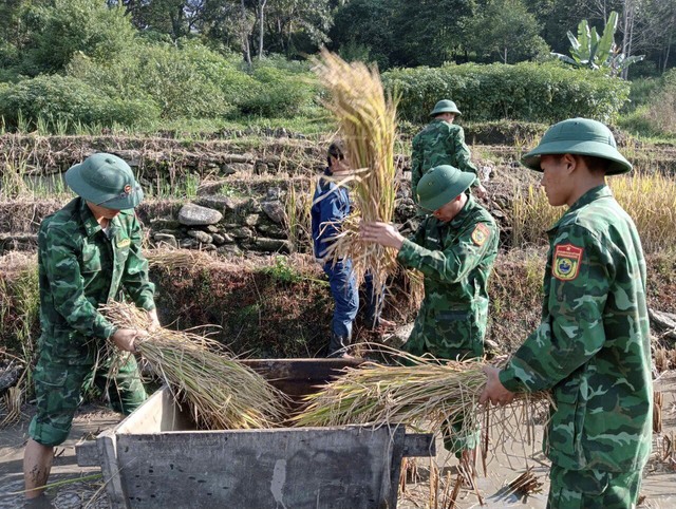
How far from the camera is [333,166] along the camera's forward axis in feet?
11.8

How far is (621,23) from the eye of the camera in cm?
2952

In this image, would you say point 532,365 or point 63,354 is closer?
point 532,365

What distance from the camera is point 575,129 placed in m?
1.99

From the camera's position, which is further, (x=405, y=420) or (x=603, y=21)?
(x=603, y=21)

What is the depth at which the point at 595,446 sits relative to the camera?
1948 millimetres

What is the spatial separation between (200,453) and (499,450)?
2.15 meters

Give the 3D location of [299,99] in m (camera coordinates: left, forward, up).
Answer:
(0.93, 14.41, 3.72)

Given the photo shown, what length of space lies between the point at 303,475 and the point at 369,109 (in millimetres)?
1715

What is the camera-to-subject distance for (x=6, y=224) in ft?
20.4

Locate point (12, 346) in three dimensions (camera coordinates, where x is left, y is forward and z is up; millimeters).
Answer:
(2510, 4617, -712)

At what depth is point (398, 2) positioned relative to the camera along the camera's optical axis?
27.1 meters

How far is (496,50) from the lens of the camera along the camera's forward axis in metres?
25.2

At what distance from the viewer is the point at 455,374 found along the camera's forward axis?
232cm

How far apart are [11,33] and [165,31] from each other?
6.98 meters

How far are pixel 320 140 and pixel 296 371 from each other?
20.2ft

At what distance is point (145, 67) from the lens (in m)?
13.3

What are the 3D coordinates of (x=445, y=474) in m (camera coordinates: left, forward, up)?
(-0.61, 3.43, -1.26)

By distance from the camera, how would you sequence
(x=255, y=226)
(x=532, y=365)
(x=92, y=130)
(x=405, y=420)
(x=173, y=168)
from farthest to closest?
1. (x=92, y=130)
2. (x=173, y=168)
3. (x=255, y=226)
4. (x=405, y=420)
5. (x=532, y=365)

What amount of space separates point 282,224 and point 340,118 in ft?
10.0

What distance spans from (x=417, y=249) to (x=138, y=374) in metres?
1.65

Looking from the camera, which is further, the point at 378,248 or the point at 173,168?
the point at 173,168

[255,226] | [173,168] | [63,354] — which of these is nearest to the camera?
[63,354]
